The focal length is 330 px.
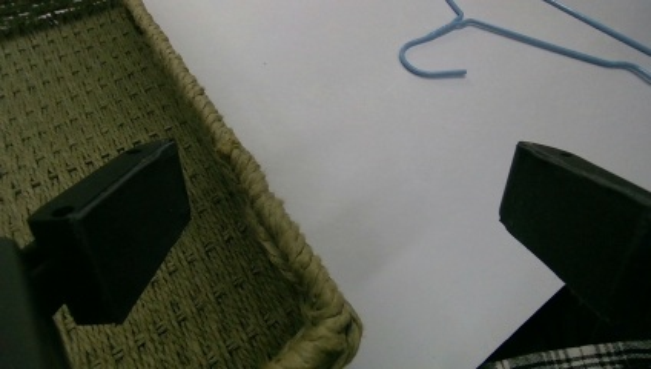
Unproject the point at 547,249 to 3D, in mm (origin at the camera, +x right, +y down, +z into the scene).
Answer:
(52, 15, 78)

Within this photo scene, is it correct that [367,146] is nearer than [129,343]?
No

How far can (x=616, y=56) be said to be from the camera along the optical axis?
0.305 m

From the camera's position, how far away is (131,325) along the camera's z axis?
171 millimetres

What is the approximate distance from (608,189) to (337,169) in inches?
6.89

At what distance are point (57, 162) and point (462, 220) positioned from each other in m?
0.270

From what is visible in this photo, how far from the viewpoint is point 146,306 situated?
0.577 ft

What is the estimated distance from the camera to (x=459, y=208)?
0.219 m

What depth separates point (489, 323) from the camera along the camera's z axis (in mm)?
182

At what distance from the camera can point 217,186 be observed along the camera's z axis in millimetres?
216

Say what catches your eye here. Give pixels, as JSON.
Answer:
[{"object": "plaid sleeve", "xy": [570, 359]}]

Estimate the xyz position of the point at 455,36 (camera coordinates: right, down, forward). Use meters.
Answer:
(0.123, -0.141, 0.315)

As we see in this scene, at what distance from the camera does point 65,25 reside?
293 mm

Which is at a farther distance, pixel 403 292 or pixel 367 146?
pixel 367 146

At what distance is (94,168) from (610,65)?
16.82 inches

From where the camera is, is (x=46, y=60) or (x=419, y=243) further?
(x=46, y=60)

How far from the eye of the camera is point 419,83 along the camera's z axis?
280 mm

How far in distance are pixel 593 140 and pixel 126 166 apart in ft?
1.013
